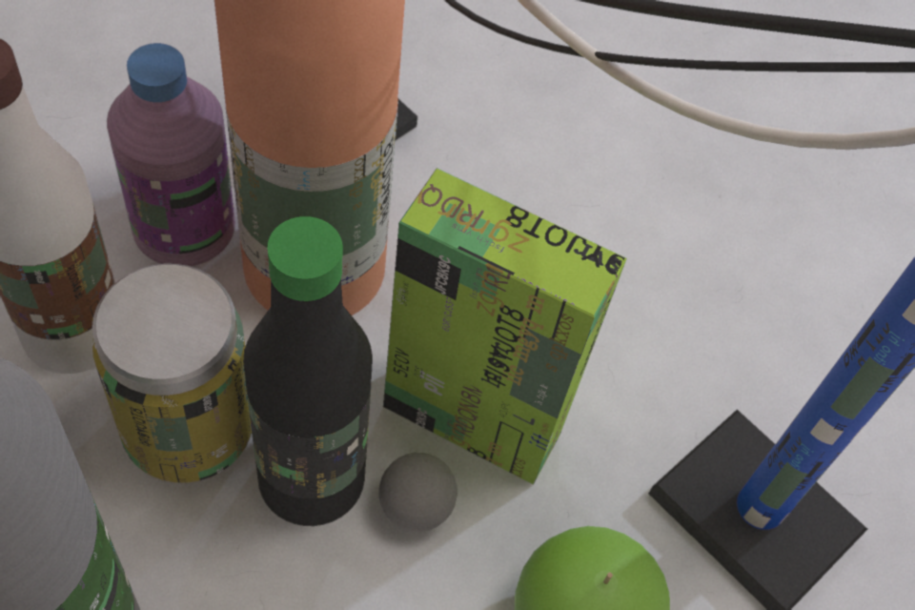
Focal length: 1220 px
Camera-to-box at x=492, y=322 range in centimeters?
58.2cm.

From where the camera is, is the ball at x=417, y=492 the more distant one compared to the bottle at x=308, y=380? Write 1 for yes and 0 for no.
1

Can you tell if the jar at x=173, y=371 is closer to the camera than the surface at x=571, y=115? Write 1 for yes and 0 for no.
1

How far from the camera would you say the surface at x=194, y=85 is in centimeters?
67.1cm.

Checking: how far is the surface at x=170, y=451 from my camera right now in centimeters?
63.8cm.

Can you tell me which is farther away, the surface at x=20, y=361 or the surface at x=542, y=386?
The surface at x=20, y=361.

How far into the scene is the surface at x=492, y=24, counting from the camera in centimeters?
61.9cm.

The bottle at x=308, y=380 to the ball at x=417, y=492, how far in centimeters?
13.0cm.

